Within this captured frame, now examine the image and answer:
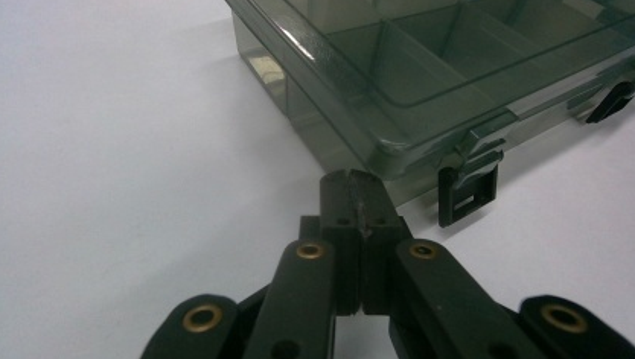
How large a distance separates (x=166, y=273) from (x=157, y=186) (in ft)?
0.124

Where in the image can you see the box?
(419,79)

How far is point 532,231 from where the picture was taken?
0.437 ft

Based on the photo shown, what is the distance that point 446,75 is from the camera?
0.391ft

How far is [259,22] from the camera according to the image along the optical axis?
5.27 inches

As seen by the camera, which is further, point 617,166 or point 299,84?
point 617,166

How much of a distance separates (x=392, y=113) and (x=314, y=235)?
4.6cm

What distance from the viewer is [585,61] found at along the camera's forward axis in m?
0.130

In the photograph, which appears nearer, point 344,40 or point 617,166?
point 344,40

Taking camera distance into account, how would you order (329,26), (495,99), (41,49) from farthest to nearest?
(41,49)
(329,26)
(495,99)

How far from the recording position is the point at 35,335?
9.7cm

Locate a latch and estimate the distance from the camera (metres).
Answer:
(468,195), 0.126 metres

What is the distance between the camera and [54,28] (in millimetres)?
189

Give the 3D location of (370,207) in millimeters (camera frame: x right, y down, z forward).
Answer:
(13, 7, 81)

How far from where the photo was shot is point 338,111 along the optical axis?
10.5cm

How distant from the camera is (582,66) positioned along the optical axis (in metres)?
0.127

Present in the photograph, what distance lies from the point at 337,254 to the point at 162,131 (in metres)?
0.112

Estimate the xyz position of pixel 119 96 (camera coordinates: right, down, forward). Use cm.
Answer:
(-9.7, -4.1, 16.1)

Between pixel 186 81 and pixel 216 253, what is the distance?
0.100 m
